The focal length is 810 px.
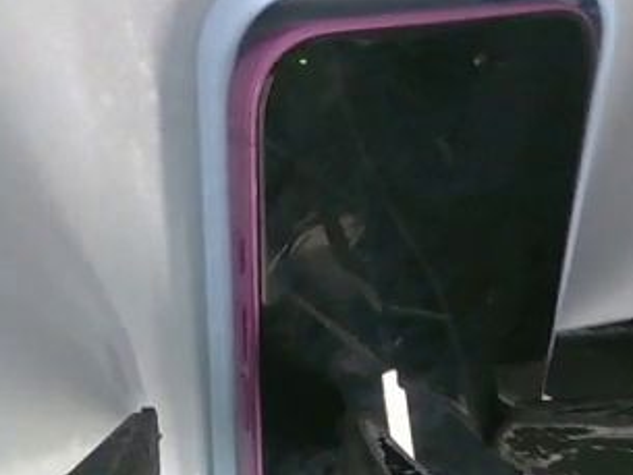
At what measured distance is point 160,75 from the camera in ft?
0.426

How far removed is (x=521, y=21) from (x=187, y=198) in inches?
2.45

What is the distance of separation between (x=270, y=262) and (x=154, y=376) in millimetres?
36

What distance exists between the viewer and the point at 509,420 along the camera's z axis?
0.557ft

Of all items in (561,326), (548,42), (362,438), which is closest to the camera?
(362,438)

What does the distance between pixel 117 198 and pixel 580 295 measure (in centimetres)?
11.5

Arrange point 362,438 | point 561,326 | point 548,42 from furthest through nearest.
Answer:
point 561,326 → point 548,42 → point 362,438

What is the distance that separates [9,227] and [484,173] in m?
0.081

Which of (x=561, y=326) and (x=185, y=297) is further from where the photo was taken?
(x=561, y=326)

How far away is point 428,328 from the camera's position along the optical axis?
15.4cm

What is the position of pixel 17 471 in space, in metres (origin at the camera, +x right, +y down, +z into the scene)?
(-0.056, 0.043, 0.143)

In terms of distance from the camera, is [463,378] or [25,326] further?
[463,378]

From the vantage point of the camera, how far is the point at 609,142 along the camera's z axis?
0.594 feet

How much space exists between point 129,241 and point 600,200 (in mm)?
107

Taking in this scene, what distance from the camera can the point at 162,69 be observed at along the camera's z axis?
0.130 metres

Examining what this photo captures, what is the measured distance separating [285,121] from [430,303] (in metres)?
0.048

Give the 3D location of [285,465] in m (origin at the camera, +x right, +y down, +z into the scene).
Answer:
(-0.006, 0.044, 0.151)

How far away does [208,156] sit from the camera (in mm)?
136

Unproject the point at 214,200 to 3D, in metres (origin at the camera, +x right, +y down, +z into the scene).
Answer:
(-0.017, -0.006, 0.138)

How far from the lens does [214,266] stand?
143 mm

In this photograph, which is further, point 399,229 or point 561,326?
point 561,326

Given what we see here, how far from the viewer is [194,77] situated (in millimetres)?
133

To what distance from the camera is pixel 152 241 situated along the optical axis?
0.139m
